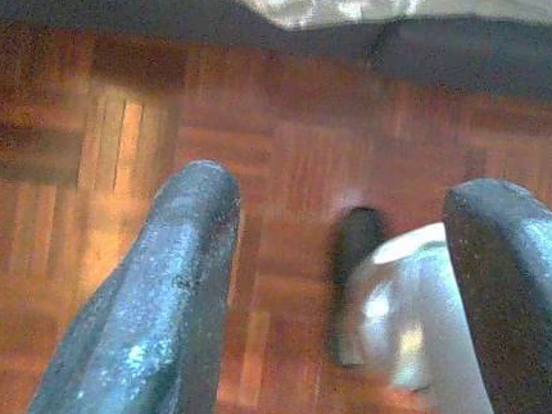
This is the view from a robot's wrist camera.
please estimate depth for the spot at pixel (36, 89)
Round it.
approx. 71 centimeters

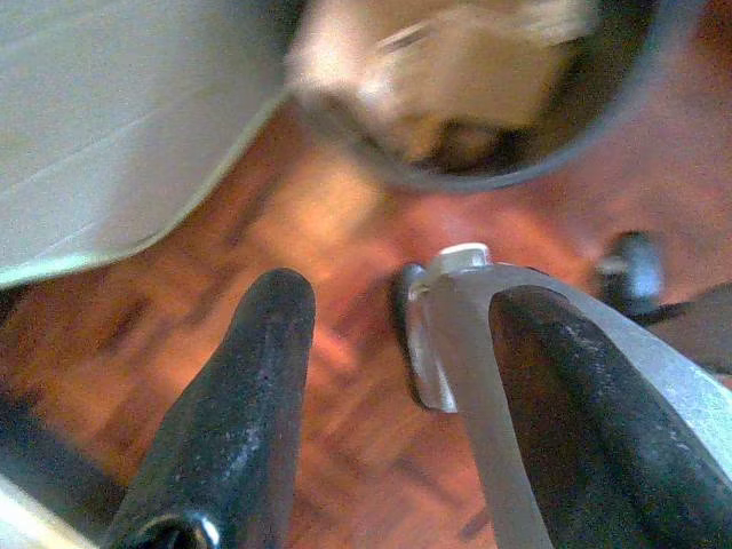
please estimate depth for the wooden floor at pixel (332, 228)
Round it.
approx. 65 centimeters

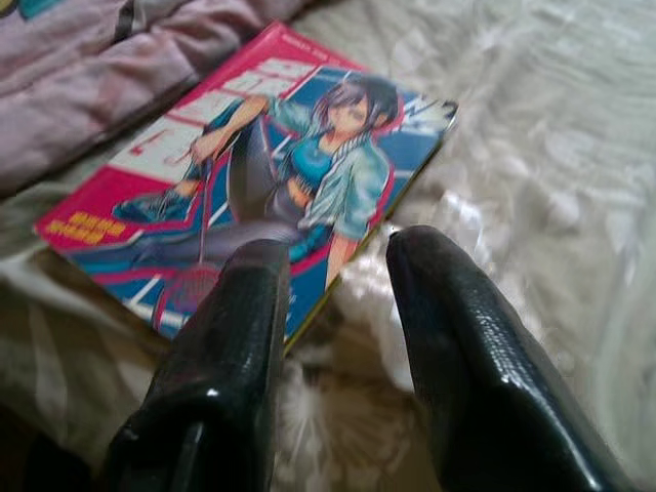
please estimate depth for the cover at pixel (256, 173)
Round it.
approx. 23 centimeters

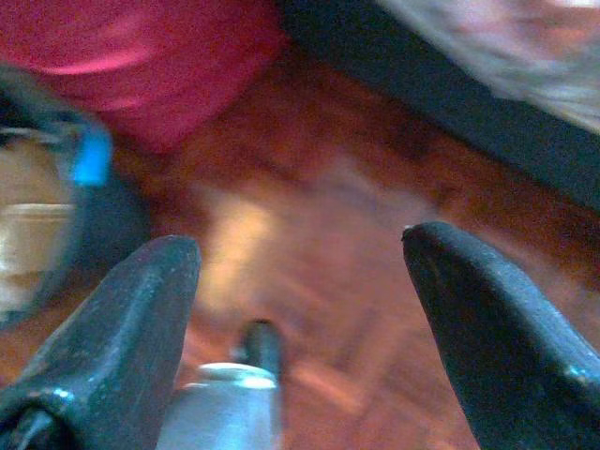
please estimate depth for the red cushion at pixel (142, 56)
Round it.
approx. 47 centimeters

